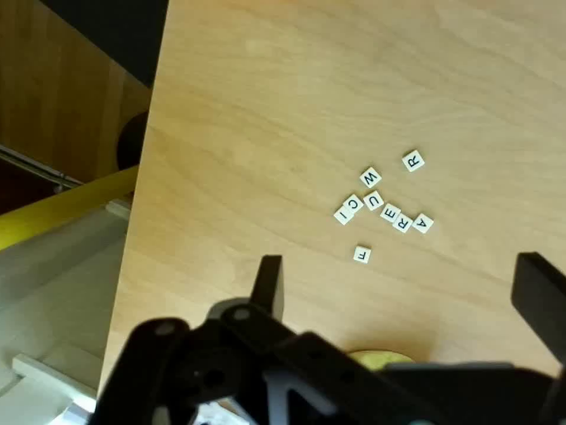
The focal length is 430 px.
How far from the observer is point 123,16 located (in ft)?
4.251

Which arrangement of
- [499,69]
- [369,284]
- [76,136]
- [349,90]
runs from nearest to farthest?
[499,69]
[349,90]
[369,284]
[76,136]

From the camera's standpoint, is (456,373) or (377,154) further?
(377,154)

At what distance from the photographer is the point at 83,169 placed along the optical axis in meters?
1.593

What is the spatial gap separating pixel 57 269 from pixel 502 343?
98.3 centimetres

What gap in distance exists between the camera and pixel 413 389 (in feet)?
0.283

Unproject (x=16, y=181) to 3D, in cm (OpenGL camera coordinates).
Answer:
(-97.2, 11.3, -168.0)

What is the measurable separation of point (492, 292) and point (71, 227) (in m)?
1.044

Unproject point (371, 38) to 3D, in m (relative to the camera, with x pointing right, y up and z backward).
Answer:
(0.095, 0.185, -0.455)

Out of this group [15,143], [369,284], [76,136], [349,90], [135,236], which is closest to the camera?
[349,90]

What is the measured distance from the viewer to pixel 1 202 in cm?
158.4

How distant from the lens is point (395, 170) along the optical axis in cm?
49.5

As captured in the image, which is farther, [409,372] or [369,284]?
[369,284]

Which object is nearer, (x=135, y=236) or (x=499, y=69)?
(x=499, y=69)

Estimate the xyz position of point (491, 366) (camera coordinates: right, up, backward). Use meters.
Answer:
(0.047, -0.035, -0.094)

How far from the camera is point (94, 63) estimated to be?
1422 mm

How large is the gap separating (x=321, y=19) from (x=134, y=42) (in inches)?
39.98

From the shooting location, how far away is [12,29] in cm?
148.1

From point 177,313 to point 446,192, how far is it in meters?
0.443

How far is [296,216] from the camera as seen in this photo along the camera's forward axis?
1.828 ft

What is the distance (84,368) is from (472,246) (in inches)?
33.77

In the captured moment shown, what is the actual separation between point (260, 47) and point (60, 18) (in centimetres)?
116.2

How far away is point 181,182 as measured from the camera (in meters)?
0.596
